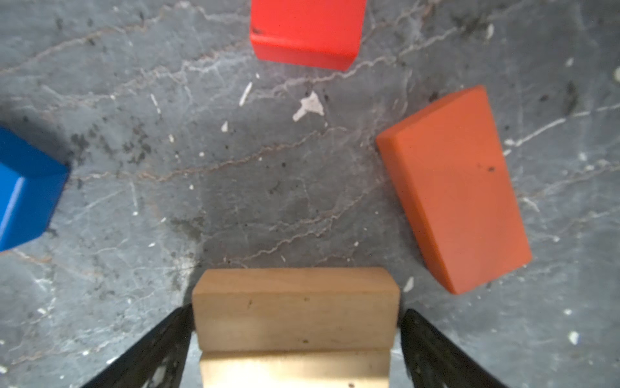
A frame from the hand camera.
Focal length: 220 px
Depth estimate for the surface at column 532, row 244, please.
~9.0 centimetres.
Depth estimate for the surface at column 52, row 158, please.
~8.0 centimetres.
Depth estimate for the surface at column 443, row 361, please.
~6.8 centimetres.
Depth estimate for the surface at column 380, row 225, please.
~8.7 centimetres.
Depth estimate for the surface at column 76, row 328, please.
~9.7 centimetres.
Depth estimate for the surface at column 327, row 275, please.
~8.5 centimetres.
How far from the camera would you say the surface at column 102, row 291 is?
~9.3 centimetres.
